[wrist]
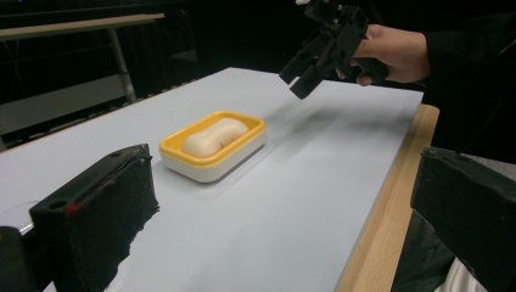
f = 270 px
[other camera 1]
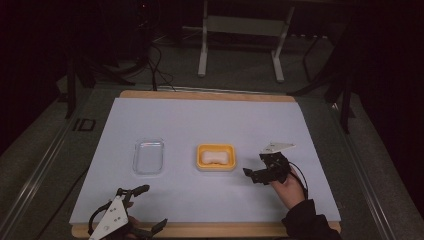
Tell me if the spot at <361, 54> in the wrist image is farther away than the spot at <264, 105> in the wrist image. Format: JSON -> {"value": false}
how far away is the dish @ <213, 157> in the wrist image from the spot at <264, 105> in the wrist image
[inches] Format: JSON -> {"value_in": 9.9}
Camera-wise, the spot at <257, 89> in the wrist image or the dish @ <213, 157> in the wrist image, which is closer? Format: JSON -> {"value": "dish @ <213, 157> in the wrist image"}
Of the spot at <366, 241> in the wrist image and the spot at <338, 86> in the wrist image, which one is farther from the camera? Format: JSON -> {"value": "spot at <338, 86> in the wrist image"}
